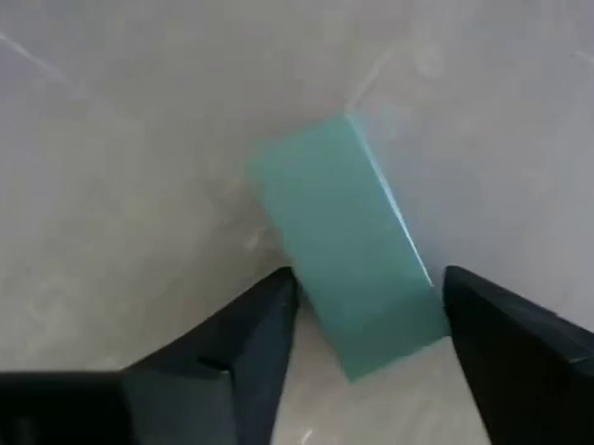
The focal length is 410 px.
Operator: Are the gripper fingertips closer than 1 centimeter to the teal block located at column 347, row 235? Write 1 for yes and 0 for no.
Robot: 0
